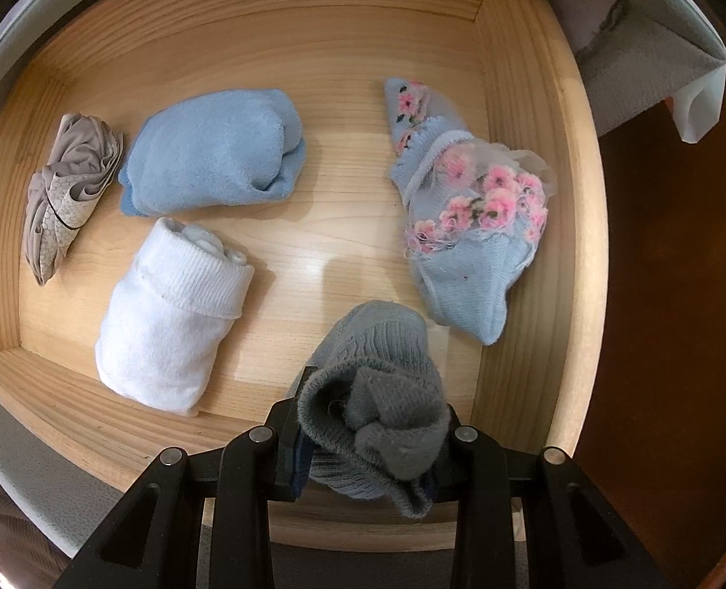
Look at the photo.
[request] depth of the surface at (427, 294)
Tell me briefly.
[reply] Its depth is about 0.129 m.
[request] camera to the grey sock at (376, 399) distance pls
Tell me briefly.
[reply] About 0.076 m.
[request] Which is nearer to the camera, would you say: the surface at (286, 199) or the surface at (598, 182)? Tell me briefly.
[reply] The surface at (598, 182) is closest.
